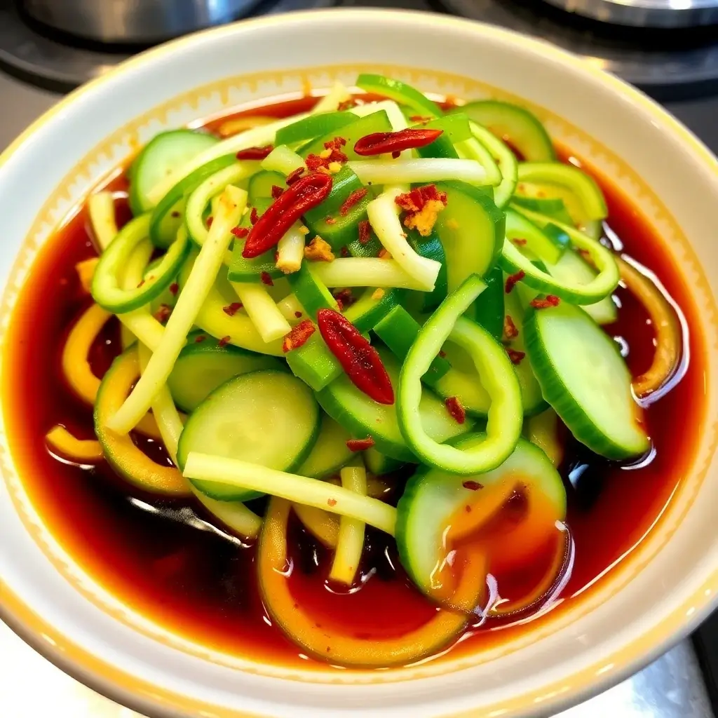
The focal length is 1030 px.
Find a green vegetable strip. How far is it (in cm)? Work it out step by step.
Position in the image: (183, 312)
Opposite edges: (123, 432), (241, 189)
Size in pixels = sqrt((241 - 123)**2 + (432 - 189)**2) = 270 px
Real size ~ 6.8 cm
Distance from the camera = focal length * real size / size in pixels = 1030 * 6.8 / 270 = 25.9 cm
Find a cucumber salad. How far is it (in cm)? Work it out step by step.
Position in the image: (365, 346)
Opposite edges: (90, 260), (650, 441)
Size in pixels = sqrt((650 - 90)**2 + (441 - 260)**2) = 589 px
Real size ~ 14.7 cm
Distance from the camera = focal length * real size / size in pixels = 1030 * 14.7 / 589 = 25.7 cm
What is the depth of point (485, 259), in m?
0.253
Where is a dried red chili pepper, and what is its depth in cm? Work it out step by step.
Position in the image: (355, 356)
Opposite edges: (321, 309), (391, 404)
Size in pixels = sqrt((391 - 321)**2 + (404 - 309)**2) = 118 px
Real size ~ 2.8 cm
Distance from the camera = focal length * real size / size in pixels = 1030 * 2.8 / 118 = 24.4 cm
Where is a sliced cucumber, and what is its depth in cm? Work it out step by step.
Position in the image: (454, 500)
Opposite edges: (396, 544), (545, 455)
Size in pixels = sqrt((545 - 396)**2 + (544 - 455)**2) = 174 px
Real size ~ 4.2 cm
Distance from the camera = focal length * real size / size in pixels = 1030 * 4.2 / 174 = 24.9 cm
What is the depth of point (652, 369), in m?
0.287
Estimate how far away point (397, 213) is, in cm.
25.4
